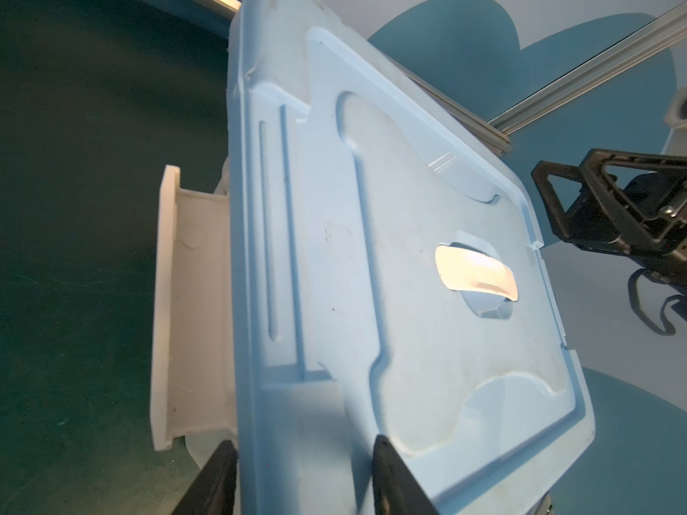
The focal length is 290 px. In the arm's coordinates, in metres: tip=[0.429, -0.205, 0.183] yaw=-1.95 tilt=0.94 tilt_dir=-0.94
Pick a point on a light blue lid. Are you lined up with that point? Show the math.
Light blue lid: pixel (362, 179)
Going straight down, the gripper lands at: (302, 439)
Offset right in the image ~ 0.027 m
Offset up in the image ~ 0.097 m
Image right, in the arm's axes = (cos(yaw), sin(yaw)) = (cos(-1.95), sin(-1.95)) = (-0.370, -0.929)
Image up, in the arm's axes = (-sin(yaw), cos(yaw)) = (0.929, -0.370)
Move = offset right * image right + offset up * image up = 0.027 * (-0.370, -0.929) + 0.097 * (0.929, -0.370) = (0.080, -0.061) m
Target = tip + move = (0.429, -0.205) + (0.080, -0.061) = (0.509, -0.266) m
Distance to move = sqrt(0.080**2 + (-0.061)**2) = 0.101 m
Lined up (within 0.02 m)? 0.101 >= 0.02, so no
